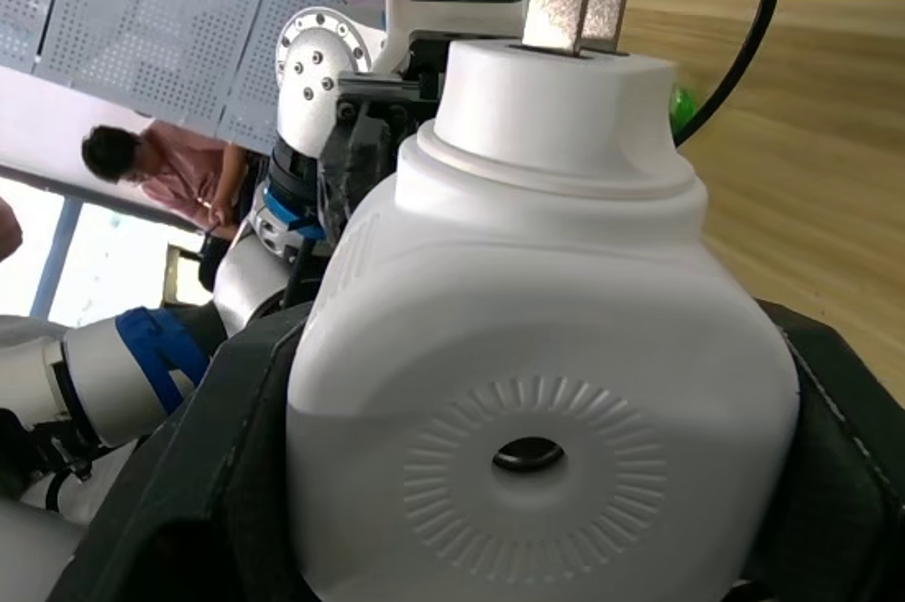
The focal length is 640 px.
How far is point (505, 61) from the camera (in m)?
0.064
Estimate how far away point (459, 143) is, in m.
0.070
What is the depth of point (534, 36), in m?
0.073
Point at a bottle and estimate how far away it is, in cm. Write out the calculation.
Pixel: (542, 397)
Edge pixels: (301, 342), (784, 342)
Span in the image = 784 - 301 = 483 px
True span ≈ 5.2 cm
Depth = focal length × true span / span in the image = 640 × 5.2 / 483 = 6.9 cm
